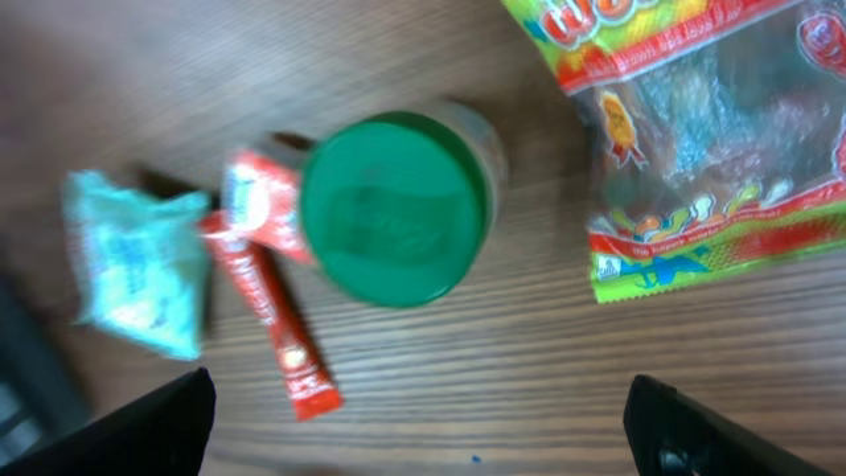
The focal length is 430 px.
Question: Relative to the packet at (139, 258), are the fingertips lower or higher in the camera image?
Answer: Lower.

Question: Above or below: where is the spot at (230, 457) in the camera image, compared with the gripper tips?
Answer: Below.

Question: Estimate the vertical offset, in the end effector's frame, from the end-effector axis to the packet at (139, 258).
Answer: Down by 0.049 m.

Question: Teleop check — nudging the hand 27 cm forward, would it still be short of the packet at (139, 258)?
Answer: No.

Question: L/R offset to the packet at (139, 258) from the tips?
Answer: Left by 0.172 m.

